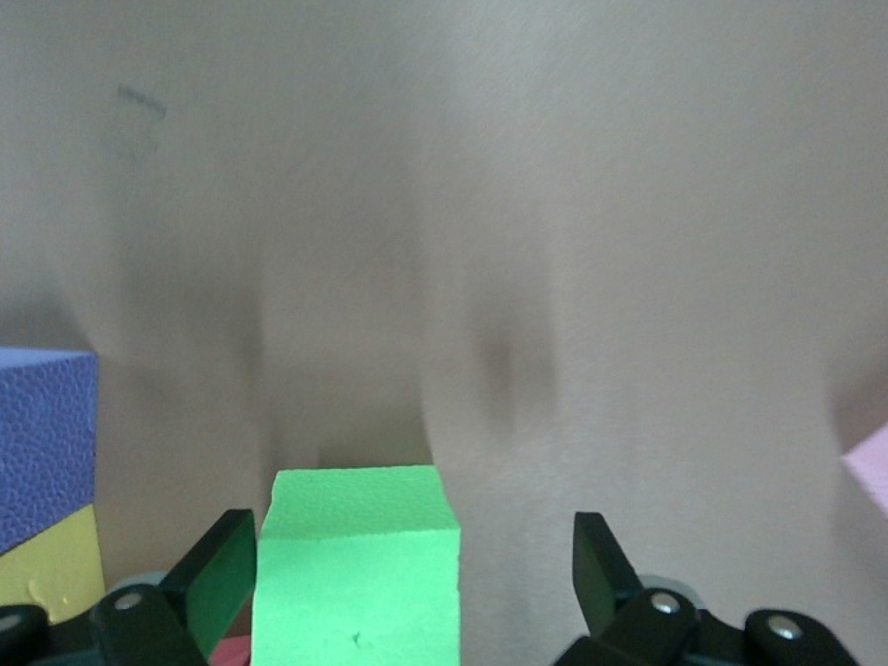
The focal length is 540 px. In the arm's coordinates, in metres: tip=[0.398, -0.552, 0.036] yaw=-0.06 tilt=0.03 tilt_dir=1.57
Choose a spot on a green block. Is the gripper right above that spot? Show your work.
Green block: pixel (358, 562)
Where the gripper would land: (414, 542)
Offset right in the image ≈ -0.014 m
Offset up in the image ≈ 0.001 m
Image right, in the arm's axes = (cos(yaw), sin(yaw)) = (cos(-0.06), sin(-0.06)) = (0.998, -0.060)
Image up, in the arm's axes = (-sin(yaw), cos(yaw)) = (0.060, 0.998)
Move = offset right × image right + offset up × image up = -0.014 × (0.998, -0.060) + 0.001 × (0.060, 0.998) = (-0.014, 0.002) m
New position = tip + move = (0.398, -0.552) + (-0.014, 0.002) = (0.384, -0.550) m
Length of the move = √((-0.014)² + 0.002²) = 0.014 m
Lined up (within 0.02 m)? 0.014 < 0.02, so yes
